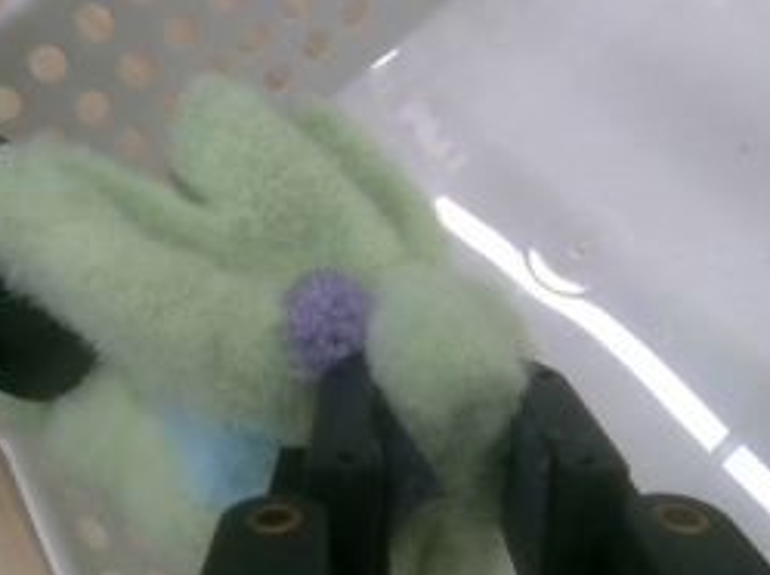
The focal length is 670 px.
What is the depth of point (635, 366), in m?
0.167
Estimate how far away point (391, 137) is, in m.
0.210
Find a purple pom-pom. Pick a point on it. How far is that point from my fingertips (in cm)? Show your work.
Where the fingertips would meet: at (425, 403), depth ≈ 11.2 cm
Purple pom-pom: at (329, 316), depth ≈ 8.7 cm
Ahead = object depth − fingertip depth = 8.7 − 11.2 = -2.5 cm
Right of the fingertips ≈ -1.4 cm
Down from the fingertips ≈ -1.3 cm
Total distance = √(ahead² + right² + down²) = √((-2.5)² + (-1.4)² + (-1.3)²) = 3.1 cm
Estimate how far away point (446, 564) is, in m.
0.095
